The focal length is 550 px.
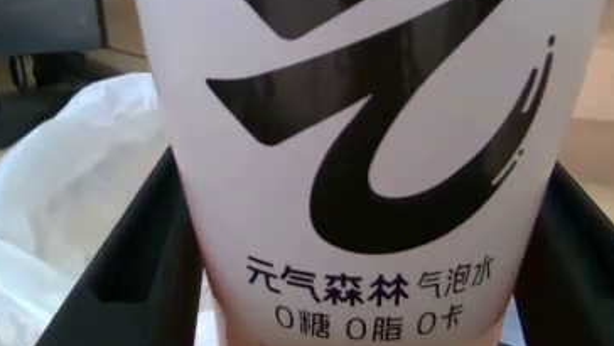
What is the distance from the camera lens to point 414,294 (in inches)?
3.13

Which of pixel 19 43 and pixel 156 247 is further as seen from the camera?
pixel 19 43

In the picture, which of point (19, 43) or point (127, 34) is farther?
point (127, 34)

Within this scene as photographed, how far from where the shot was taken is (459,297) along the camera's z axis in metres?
0.083

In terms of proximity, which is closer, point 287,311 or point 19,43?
point 287,311

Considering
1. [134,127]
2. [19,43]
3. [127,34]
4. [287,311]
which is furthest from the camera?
[127,34]

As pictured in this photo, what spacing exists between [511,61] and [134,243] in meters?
0.064

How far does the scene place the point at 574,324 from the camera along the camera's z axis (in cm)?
7.9

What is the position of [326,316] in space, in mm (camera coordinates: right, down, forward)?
(3, 21, 82)

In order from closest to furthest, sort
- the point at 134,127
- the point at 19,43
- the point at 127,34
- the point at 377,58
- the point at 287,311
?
the point at 377,58 → the point at 287,311 → the point at 134,127 → the point at 19,43 → the point at 127,34

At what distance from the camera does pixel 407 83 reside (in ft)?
0.206

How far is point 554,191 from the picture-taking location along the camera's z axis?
0.100 metres

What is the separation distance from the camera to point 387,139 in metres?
0.066

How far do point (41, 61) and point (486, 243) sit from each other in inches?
37.32

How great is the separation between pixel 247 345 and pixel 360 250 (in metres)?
0.031

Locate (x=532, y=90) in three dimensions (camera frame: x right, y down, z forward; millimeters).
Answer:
(28, -10, 68)

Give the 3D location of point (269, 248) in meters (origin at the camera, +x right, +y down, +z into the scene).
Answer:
(-0.005, 0.011, 0.078)

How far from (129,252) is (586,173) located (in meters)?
0.491

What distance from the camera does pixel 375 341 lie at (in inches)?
3.31

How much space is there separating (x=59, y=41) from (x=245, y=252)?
2.339 feet

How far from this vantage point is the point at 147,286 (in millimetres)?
86

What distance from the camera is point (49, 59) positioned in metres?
0.887
